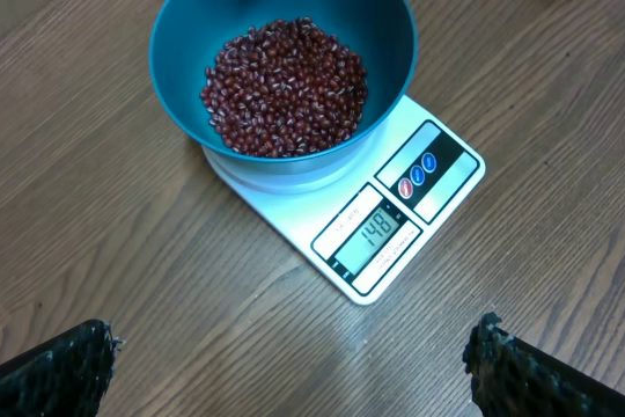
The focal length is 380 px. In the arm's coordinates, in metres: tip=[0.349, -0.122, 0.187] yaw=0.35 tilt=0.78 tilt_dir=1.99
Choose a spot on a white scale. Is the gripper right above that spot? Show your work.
White scale: pixel (359, 221)
Where the gripper would land: (312, 336)
Error right in the image ~ 0.036 m
Error up in the image ~ 0.082 m
Image right, in the arm's axes = (cos(yaw), sin(yaw)) = (cos(0.35), sin(0.35)) = (0.939, 0.343)
Image up, in the arm's axes = (-sin(yaw), cos(yaw)) = (-0.343, 0.939)
Move = error right * image right + error up * image up = 0.036 * (0.939, 0.343) + 0.082 * (-0.343, 0.939) = (0.006, 0.089) m
Goal = tip + move = (0.349, -0.122) + (0.006, 0.089) = (0.355, -0.033) m
Distance to move = sqrt(0.006**2 + 0.089**2) = 0.089 m
Lined up (within 0.02 m)? 0.089 >= 0.02, so no
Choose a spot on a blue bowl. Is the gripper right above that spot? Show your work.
Blue bowl: pixel (197, 23)
Where the gripper would land: (312, 336)
Error right in the image ~ -0.080 m
Error up in the image ~ 0.216 m
Image right, in the arm's axes = (cos(yaw), sin(yaw)) = (cos(0.35), sin(0.35)) = (0.939, 0.343)
Image up, in the arm's axes = (-sin(yaw), cos(yaw)) = (-0.343, 0.939)
Move = error right * image right + error up * image up = -0.080 * (0.939, 0.343) + 0.216 * (-0.343, 0.939) = (-0.149, 0.175) m
Goal = tip + move = (0.349, -0.122) + (-0.149, 0.175) = (0.200, 0.053) m
Distance to move = sqrt((-0.149)**2 + 0.175**2) = 0.230 m
Lined up (within 0.02 m)? 0.230 >= 0.02, so no
